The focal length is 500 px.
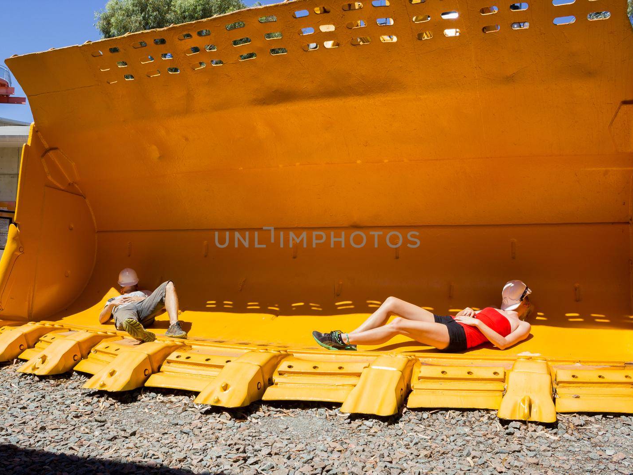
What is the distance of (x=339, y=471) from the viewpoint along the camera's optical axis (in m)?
1.80

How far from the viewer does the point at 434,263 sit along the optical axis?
3710 mm

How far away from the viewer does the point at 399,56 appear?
9.97 feet

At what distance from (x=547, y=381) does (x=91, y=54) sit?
353 centimetres

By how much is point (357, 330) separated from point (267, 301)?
0.98 meters

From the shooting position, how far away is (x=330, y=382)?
7.98 ft

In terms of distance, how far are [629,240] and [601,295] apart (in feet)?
1.30

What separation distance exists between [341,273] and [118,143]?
2051 millimetres

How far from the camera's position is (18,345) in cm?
330

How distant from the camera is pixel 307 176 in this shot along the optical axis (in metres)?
3.83

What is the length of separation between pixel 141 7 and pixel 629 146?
58.8 feet

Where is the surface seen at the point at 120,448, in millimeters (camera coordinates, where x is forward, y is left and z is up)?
(2036, 792, -853)

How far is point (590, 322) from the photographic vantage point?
3.19 meters

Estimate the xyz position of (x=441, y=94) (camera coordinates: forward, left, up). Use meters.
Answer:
(3.13, -0.78, 0.88)

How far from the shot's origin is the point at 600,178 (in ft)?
10.6

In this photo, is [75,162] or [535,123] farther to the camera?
[75,162]

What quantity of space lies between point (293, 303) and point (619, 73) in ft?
8.42

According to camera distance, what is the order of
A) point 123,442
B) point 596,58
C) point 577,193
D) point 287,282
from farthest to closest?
point 287,282
point 577,193
point 596,58
point 123,442

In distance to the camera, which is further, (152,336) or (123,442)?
(152,336)

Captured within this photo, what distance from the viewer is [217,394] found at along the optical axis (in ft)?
7.64

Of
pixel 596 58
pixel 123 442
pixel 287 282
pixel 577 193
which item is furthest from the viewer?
pixel 287 282

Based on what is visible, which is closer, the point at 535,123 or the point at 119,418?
the point at 119,418

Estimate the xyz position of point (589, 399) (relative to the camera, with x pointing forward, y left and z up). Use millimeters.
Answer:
(2123, -1147, -679)
